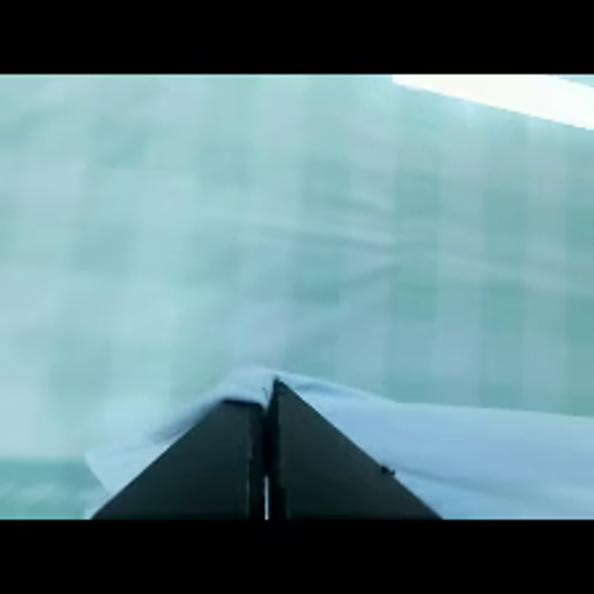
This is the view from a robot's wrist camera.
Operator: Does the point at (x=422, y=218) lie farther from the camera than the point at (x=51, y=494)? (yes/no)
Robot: yes
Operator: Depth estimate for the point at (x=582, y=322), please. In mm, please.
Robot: 513mm
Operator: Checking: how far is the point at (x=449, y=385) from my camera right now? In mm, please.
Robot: 475mm
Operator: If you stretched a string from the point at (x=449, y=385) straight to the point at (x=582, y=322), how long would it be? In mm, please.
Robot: 132mm
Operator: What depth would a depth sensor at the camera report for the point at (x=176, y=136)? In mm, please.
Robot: 462mm
